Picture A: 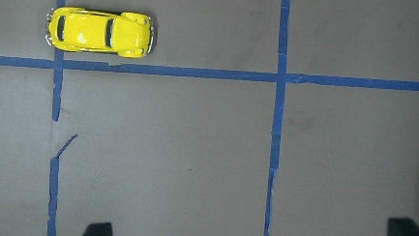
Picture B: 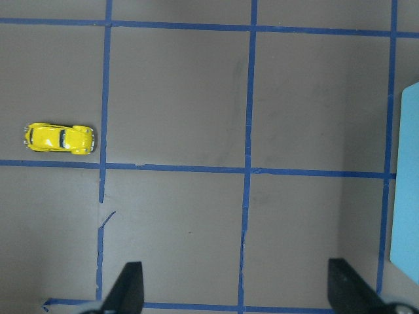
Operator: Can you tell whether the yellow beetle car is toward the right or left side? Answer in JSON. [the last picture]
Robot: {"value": "left"}
